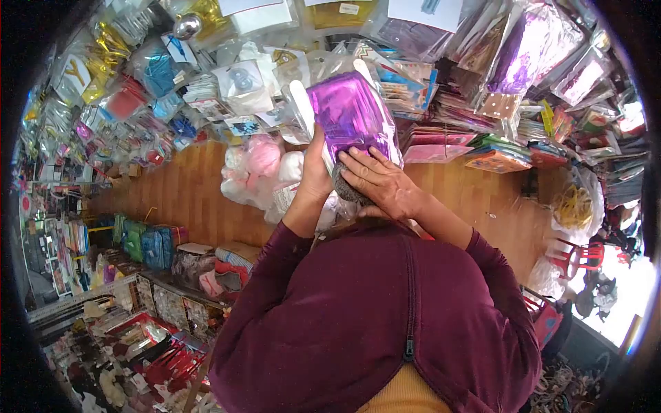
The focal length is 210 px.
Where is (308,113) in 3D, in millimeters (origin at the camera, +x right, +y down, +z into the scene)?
(-38, -147, 300)

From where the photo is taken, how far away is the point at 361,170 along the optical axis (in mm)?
329

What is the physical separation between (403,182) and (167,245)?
64.17 inches

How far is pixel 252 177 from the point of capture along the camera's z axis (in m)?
1.21

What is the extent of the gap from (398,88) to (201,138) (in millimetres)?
1364

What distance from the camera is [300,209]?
13.92 inches

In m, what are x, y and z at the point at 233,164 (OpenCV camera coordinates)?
(-0.602, -0.273, 1.152)

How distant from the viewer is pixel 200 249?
135.7 cm

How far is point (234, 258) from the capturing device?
1.07 m

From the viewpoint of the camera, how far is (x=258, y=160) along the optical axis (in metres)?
1.12

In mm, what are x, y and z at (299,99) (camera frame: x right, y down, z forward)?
(-52, -167, 287)

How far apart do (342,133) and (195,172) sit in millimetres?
1620

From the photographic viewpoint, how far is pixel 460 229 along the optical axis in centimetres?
32.1

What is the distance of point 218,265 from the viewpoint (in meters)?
1.07

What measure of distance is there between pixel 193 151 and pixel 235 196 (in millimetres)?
734

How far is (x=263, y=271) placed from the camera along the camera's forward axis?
34.2 centimetres

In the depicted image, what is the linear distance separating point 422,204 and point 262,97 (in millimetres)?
486

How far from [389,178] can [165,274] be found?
171.0cm
